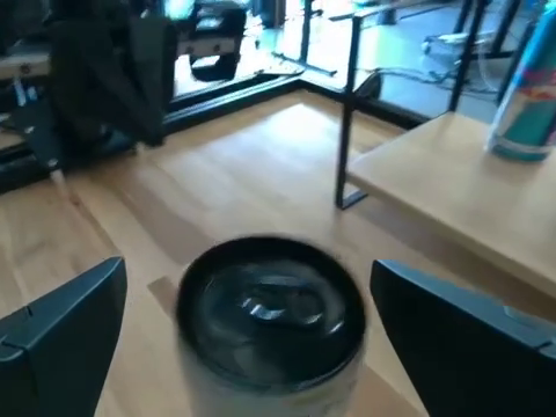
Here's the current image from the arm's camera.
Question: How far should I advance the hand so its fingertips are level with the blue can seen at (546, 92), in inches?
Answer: 9.2 in.

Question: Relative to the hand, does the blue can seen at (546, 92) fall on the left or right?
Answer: Right.

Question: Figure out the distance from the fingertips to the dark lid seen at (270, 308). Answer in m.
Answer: 0.011 m.

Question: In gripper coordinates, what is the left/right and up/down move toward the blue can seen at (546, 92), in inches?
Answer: 10.3 in to the right and 1.5 in up.

